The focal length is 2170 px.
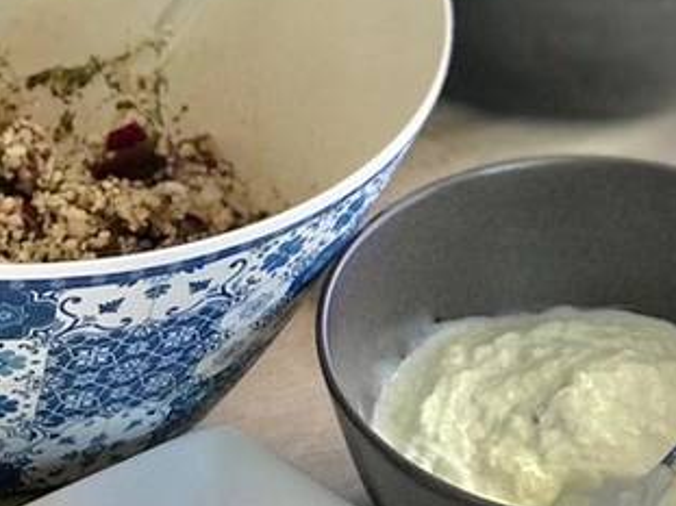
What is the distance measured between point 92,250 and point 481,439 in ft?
0.53

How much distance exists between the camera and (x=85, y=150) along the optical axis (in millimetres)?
905

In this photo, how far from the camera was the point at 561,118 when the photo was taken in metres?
1.06

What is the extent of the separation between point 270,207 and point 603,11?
0.20m

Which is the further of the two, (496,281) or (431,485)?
(496,281)

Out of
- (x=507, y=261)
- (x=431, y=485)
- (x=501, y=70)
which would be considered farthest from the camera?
(x=501, y=70)

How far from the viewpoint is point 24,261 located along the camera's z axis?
0.81 m

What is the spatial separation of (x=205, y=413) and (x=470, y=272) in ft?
0.39

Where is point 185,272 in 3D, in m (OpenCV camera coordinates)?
(-0.05, 0.01, 0.72)

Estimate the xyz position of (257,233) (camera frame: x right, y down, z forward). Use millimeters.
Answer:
(-27, -7, 726)

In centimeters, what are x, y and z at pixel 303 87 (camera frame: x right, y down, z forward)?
(-1, -7, 92)

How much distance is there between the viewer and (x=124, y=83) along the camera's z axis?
3.12 feet

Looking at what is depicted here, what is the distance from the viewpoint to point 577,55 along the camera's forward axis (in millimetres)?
1025

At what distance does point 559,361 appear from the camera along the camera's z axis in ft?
2.71

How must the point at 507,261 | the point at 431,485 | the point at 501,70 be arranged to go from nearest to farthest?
1. the point at 431,485
2. the point at 507,261
3. the point at 501,70

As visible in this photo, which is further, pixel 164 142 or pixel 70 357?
pixel 164 142

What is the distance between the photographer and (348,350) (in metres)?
0.79

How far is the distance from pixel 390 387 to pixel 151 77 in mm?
214

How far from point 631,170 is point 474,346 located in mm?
95

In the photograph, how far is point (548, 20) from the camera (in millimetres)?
1016

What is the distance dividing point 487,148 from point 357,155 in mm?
167

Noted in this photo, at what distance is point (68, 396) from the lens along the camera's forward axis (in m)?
0.75
